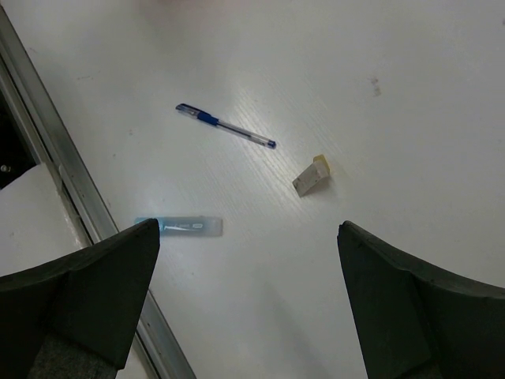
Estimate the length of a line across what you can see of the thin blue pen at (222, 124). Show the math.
Actual span ≈ 15.0 cm
Endpoints: (177, 105), (276, 146)
Span in the image = √((276 - 177)² + (146 - 105)²) = 107 px
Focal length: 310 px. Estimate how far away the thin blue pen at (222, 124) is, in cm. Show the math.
Distance = focal length · actual span / span in the image = 310 · 15.0 / 107 = 43.5 cm
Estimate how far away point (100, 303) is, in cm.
9.5
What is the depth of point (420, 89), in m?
0.38
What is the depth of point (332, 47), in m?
0.41
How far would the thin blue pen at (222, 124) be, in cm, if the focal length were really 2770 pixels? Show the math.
Distance = focal length · actual span / span in the image = 2770 · 15.0 / 107 = 388.3 cm
